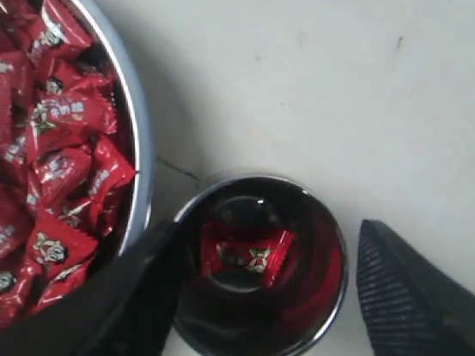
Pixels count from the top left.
(1) Were the red candy at pixel <56, 34> moved across to the gripper's other side, would it appear left of the gripper in the image?
Solution: No.
(2) Is it true that the red candy at pixel <56, 34> is anywhere but the left half of the image?
Solution: No.
